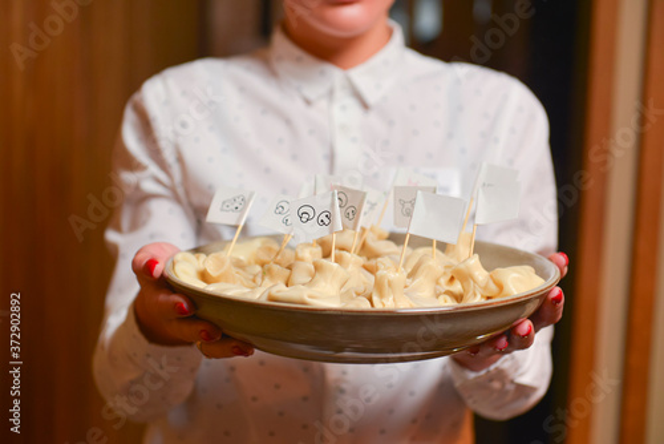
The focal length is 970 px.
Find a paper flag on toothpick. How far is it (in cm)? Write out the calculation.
Pixel: (437, 217)
Edge pixels: (413, 214), (462, 220)
Apparent span = √((462 - 413)² + (220 - 214)²) = 49 px
Real span ≈ 3.9 cm
Depth = focal length · real span / apparent span = 970 · 3.9 / 49 = 77.2 cm
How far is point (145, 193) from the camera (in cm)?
102.9
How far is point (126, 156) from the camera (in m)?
1.053
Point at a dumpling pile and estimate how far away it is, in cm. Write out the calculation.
Pixel: (351, 273)
Edge pixels: (173, 267), (542, 281)
Apparent span = √((542 - 173)² + (281 - 267)²) = 369 px
Real span ≈ 30.5 cm
Depth = focal length · real span / apparent span = 970 · 30.5 / 369 = 80.2 cm
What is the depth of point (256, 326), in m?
0.709
